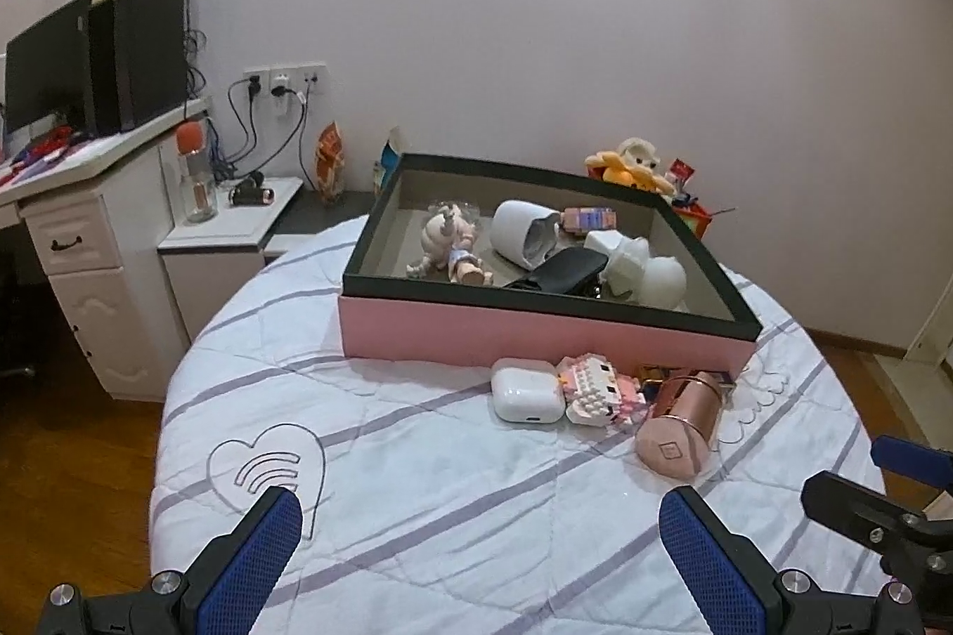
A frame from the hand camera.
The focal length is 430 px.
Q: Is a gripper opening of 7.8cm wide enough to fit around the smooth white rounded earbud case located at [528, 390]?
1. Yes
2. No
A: 1
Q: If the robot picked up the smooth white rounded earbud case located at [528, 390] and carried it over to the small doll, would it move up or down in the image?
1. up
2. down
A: 1
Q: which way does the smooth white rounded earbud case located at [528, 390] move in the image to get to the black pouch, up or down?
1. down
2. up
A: 2
